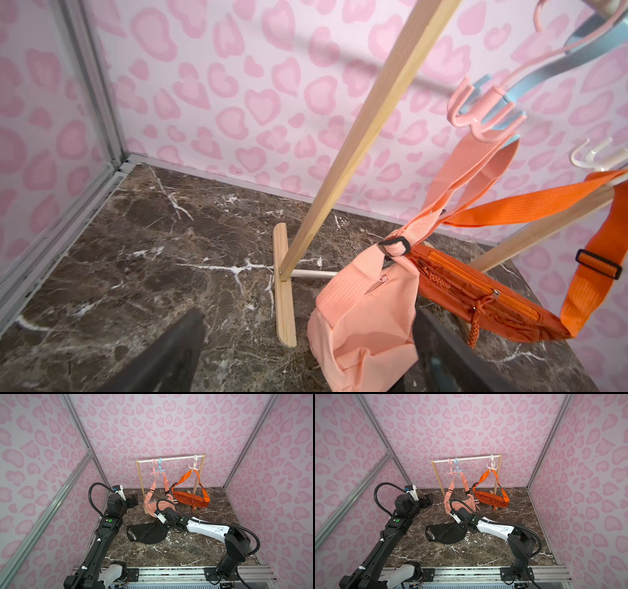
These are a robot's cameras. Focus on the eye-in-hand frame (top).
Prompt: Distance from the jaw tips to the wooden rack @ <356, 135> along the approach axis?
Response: 14.6 centimetres

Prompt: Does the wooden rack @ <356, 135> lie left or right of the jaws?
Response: right

